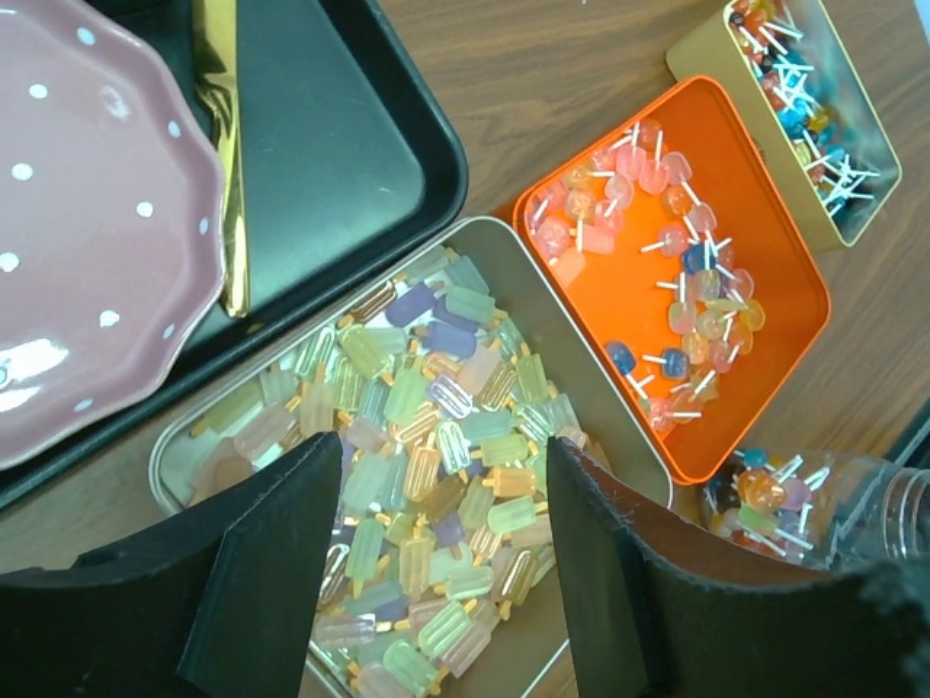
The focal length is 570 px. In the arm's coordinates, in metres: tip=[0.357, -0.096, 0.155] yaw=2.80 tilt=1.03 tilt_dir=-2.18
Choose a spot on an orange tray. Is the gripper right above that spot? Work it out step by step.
Orange tray: pixel (615, 301)
Where the gripper would land: (338, 438)
Gap right in the image ≈ 0.174 m
Gap up in the image ≈ 0.085 m
Image right, in the arm's axes = (cos(yaw), sin(yaw)) = (cos(2.80), sin(2.80)) = (-0.942, 0.335)
Image up, in the arm's axes = (-sin(yaw), cos(yaw)) = (-0.335, -0.942)
Move = gap right · image right + gap up · image up = 0.174 · (-0.942, 0.335) + 0.085 · (-0.335, -0.942) = (-0.192, -0.022) m
Goal = tip + move = (0.357, -0.096) + (-0.192, -0.022) = (0.165, -0.118) m
Length of the move = √((-0.192)² + (-0.022)²) = 0.193 m
Lined up (within 0.02 m)? 0.193 ≥ 0.02, so no
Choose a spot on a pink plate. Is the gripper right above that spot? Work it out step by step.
Pink plate: pixel (111, 175)
Where the gripper would land: (338, 438)
Gap right in the image ≈ -0.100 m
Gap up in the image ≈ 0.108 m
Image right, in the arm's axes = (cos(yaw), sin(yaw)) = (cos(2.80), sin(2.80)) = (-0.942, 0.335)
Image up, in the arm's axes = (-sin(yaw), cos(yaw)) = (-0.335, -0.942)
Move = gap right · image right + gap up · image up = -0.100 · (-0.942, 0.335) + 0.108 · (-0.335, -0.942) = (0.058, -0.135) m
Goal = tip + move = (0.357, -0.096) + (0.058, -0.135) = (0.415, -0.231) m
Length of the move = √(0.058² + (-0.135)²) = 0.147 m
Lined up (within 0.02 m)? 0.147 ≥ 0.02, so no
